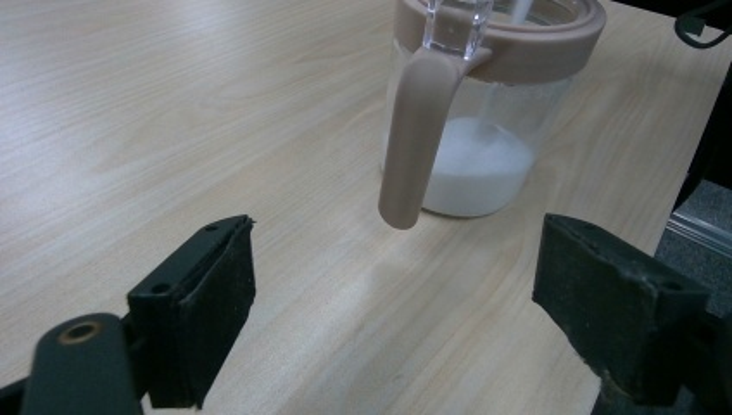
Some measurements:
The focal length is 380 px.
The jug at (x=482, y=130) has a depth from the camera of fifteen centimetres.
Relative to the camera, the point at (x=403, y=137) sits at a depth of thirteen centimetres.
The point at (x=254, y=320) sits fifteen centimetres from the camera.
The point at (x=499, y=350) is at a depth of fifteen centimetres.
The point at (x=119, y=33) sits thirty centimetres from the camera.
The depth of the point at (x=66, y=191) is nineteen centimetres.
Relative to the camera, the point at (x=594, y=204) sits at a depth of twenty-one centimetres.
